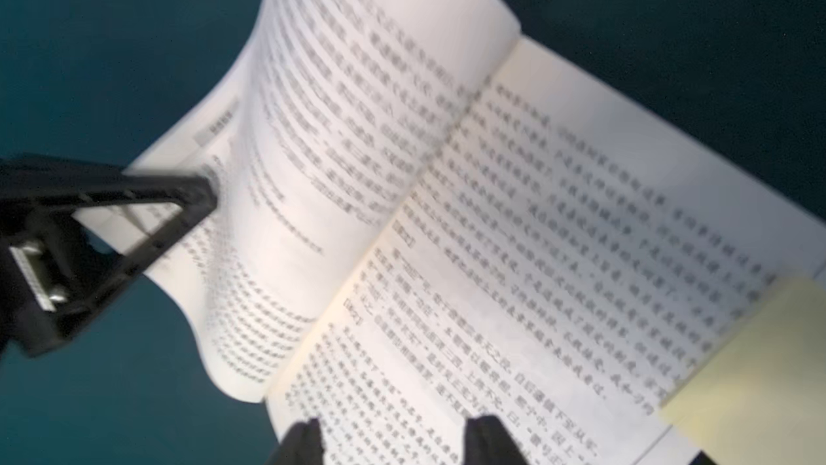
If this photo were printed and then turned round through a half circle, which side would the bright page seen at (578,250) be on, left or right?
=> Left.
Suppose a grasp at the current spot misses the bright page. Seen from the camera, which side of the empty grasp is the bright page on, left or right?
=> Right.
